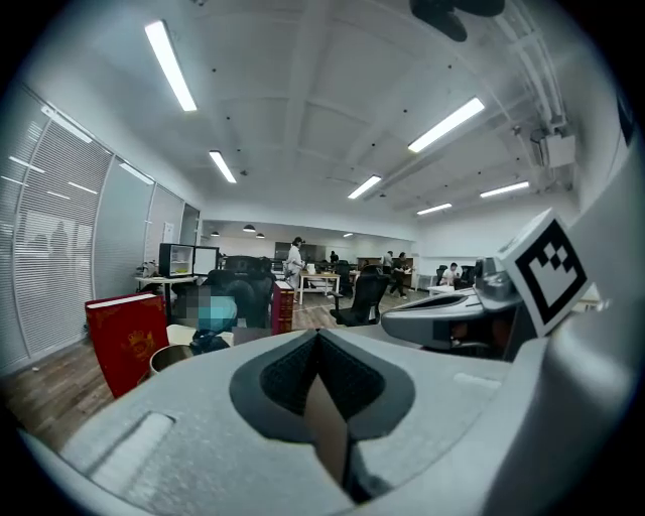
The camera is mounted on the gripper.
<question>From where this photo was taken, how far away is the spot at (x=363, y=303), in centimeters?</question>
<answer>Roughly 159.9 cm.</answer>
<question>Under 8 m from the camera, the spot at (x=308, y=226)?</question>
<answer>Yes</answer>
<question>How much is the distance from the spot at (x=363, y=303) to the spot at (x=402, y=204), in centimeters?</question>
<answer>Estimated: 540.5 cm.</answer>
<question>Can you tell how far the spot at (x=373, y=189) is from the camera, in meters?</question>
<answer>Maybe 4.526 m.</answer>
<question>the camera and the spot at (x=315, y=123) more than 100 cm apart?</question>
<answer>Yes</answer>
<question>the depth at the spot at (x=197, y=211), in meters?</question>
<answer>Around 3.636 m.</answer>
